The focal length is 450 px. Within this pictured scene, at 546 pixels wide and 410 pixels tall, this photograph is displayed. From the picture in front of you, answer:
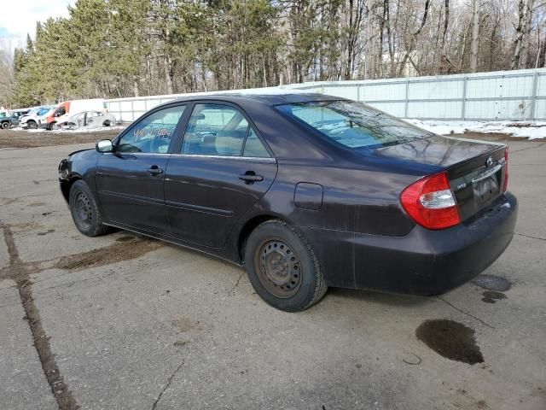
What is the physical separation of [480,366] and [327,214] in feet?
4.16

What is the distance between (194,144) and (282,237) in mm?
1268

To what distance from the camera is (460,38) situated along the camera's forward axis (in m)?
33.3

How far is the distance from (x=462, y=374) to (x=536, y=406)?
378 millimetres

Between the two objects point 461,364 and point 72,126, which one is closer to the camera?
point 461,364

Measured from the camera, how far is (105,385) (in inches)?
101

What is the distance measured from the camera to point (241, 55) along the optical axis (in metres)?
35.0

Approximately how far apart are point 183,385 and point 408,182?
1758 mm

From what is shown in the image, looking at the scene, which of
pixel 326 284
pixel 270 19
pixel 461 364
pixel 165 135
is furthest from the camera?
pixel 270 19

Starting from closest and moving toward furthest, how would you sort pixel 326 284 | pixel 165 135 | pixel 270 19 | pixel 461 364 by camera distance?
1. pixel 461 364
2. pixel 326 284
3. pixel 165 135
4. pixel 270 19

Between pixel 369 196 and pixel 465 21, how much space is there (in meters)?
37.9

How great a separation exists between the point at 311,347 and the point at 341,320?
16.1 inches

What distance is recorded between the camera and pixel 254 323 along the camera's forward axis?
3211 millimetres

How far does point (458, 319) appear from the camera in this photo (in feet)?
10.4

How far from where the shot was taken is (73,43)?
49531 mm

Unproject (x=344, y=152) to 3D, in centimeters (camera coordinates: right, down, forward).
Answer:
(47, -35, 297)

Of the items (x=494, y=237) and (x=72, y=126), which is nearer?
(x=494, y=237)

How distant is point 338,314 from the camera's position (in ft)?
10.8

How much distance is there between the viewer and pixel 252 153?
340cm

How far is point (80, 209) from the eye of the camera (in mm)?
5438

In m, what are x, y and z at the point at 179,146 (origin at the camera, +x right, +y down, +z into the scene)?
(-0.83, -0.52, 3.95)

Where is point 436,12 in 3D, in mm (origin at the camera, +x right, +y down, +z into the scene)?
(13647, -16070, 37281)
